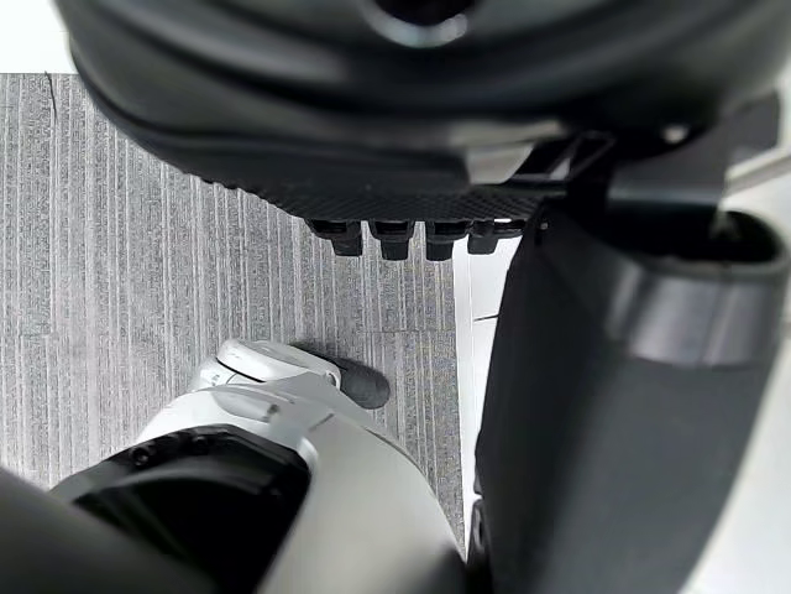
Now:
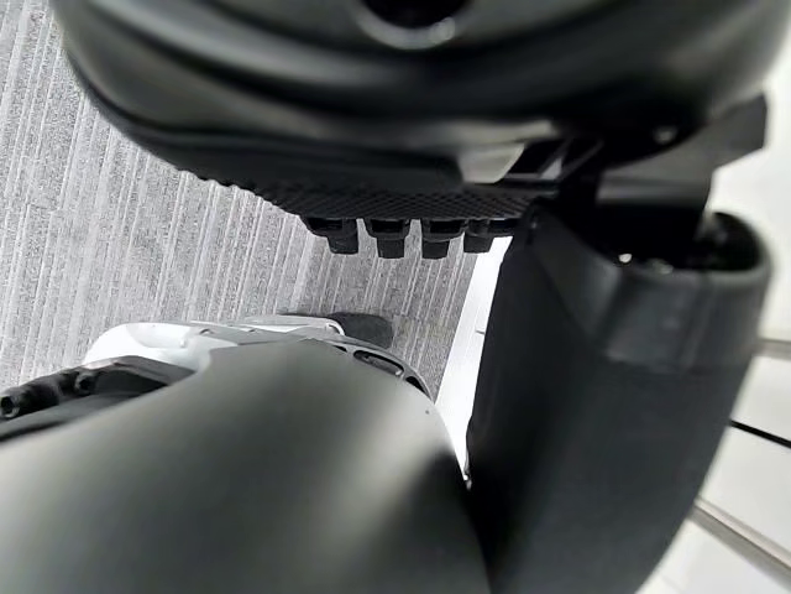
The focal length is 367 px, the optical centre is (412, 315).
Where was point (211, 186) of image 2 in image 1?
[194, 267]
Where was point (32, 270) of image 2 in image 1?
[39, 397]
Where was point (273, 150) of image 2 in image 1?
on the gripper
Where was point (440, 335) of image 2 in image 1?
[442, 339]
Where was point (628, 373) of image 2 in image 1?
on the gripper
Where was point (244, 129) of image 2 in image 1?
on the gripper
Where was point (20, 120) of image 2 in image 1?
out of view
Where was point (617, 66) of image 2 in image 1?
on the gripper
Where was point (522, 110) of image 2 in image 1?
on the gripper
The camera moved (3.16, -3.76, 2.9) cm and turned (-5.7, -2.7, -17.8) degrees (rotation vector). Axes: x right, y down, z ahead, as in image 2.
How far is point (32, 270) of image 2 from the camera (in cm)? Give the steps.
In image 1: (39, 397)
Lens distortion: small
Corrected for the turn = (39, 397) rotated by (5.7, 2.7, 17.8) degrees = (72, 248)
Disparity in x = 72 - 32 = 40 px
Pixels from centre = 72 - 412 = -340 px
Depth = (focal length · move right - pixels from centre · move ahead) / disparity = (367 · 3.16 - (-340) · 2.9) / 40 = (1159.72 - (-986)) / 40 = 2145.72 / 40 = 53.6 cm
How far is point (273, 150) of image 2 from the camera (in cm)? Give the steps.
In image 1: it moves with the camera, so can't triangulate
Depth ≈ 5.2 cm
